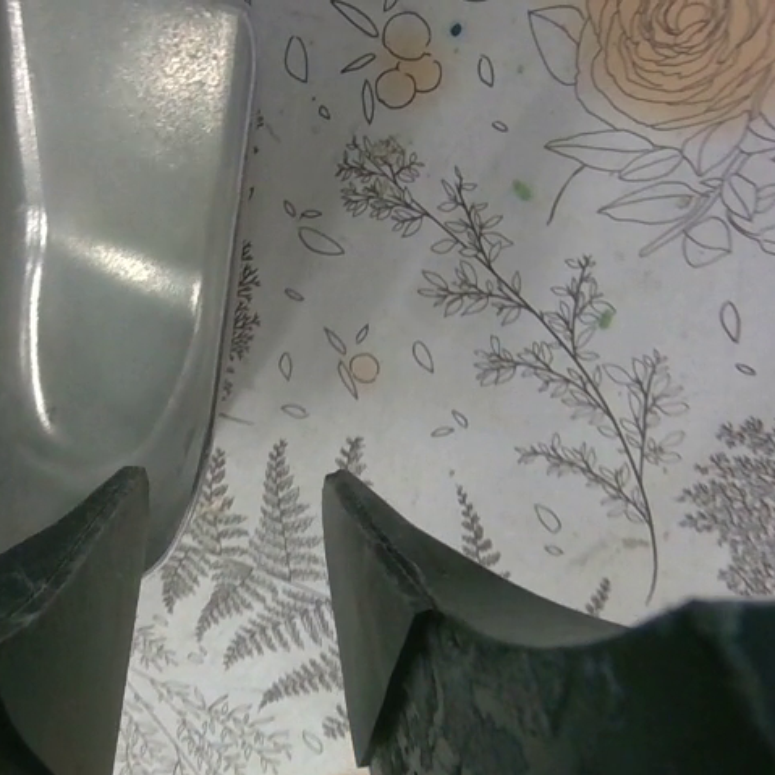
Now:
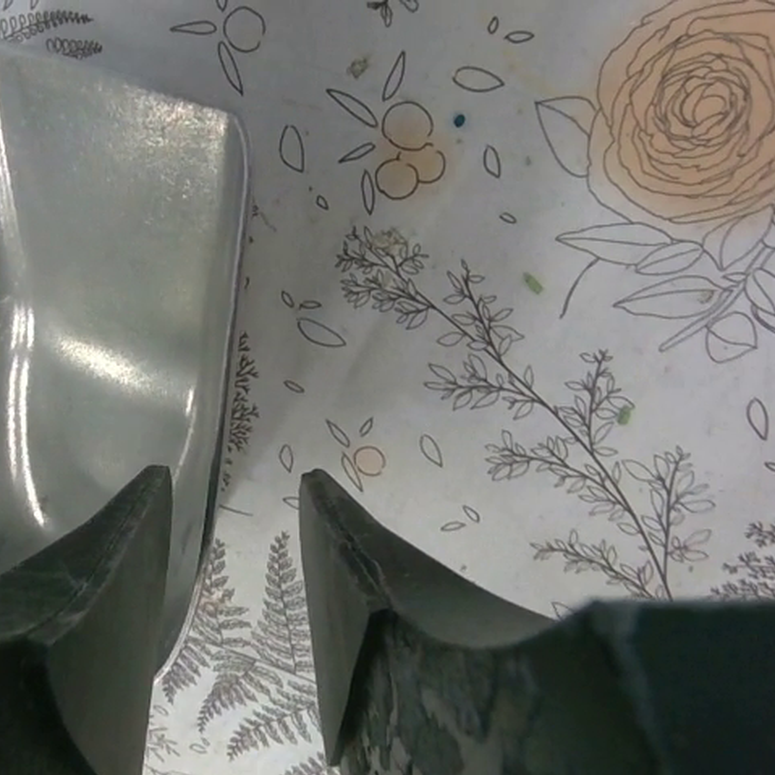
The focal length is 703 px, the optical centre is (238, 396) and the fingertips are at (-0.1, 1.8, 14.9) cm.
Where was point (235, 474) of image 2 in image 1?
[237, 383]
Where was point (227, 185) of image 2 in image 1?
[234, 91]
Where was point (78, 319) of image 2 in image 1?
[90, 227]
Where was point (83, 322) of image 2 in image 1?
[94, 231]
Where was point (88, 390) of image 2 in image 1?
[97, 300]
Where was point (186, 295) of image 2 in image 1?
[193, 204]
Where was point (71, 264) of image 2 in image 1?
[85, 171]
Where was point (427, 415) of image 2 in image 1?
[420, 321]
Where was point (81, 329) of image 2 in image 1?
[93, 238]
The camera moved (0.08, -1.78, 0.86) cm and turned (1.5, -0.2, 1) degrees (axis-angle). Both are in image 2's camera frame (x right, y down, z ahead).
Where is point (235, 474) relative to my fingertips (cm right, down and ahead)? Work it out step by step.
In image 1: (237, 383)
Lens distortion: small
Corrected for the turn = (237, 383) rotated by (-1.5, 0.2, -1) degrees = (239, 401)
Parallax in y = 401 - 474 = -73 px
Pixels from centre = 401 - 396 = 5 px
Depth = (focal length · move down - pixels from centre · move ahead) / parallax = (703 · (-1.78) - 5 · 0.86) / (-73) = (-1251.34 - 4.3) / (-73) = -1255.64 / (-73) = 17.2 cm
Right of the camera = (x - centre x) · depth / focal length = (235 - 238) · 17.2 / 703 = -0.1 cm
Down from the camera = (y - centre y) · depth / focal length = (474 - 396) · 17.2 / 703 = 1.9 cm
From the fingertips = (right, down, depth) - fingertips = (-0.1, 1.9, 17.2) - (-0.1, 1.8, 14.9) = (0.0, 0.1, 2.3) cm
Would the fingertips close on that exact spot? maybe
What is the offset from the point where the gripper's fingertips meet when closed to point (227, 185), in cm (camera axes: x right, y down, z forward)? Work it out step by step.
In image 1: (234, 91)
Lens distortion: small
Corrected for the turn = (234, 91) rotated by (-1.5, 0.2, -1) degrees = (231, 113)
Parallax in y = 113 - 185 = -72 px
Pixels from centre = 113 - 396 = -283 px
Depth = (focal length · move down - pixels from centre · move ahead) / parallax = (703 · (-1.78) - (-283) · 0.86) / (-72) = (-1251.34 - (-243.38)) / (-72) = -1007.96 / (-72) = 14.0 cm
Right of the camera = (x - centre x) · depth / focal length = (227 - 238) · 14.0 / 703 = -0.2 cm
Down from the camera = (y - centre y) · depth / focal length = (185 - 396) · 14.0 / 703 = -4.2 cm
From the fingertips = (right, down, depth) - fingertips = (-0.2, -4.2, 14.0) - (-0.1, 1.8, 14.9) = (-0.1, -6.0, -0.9) cm
Would the fingertips close on that exact spot? no
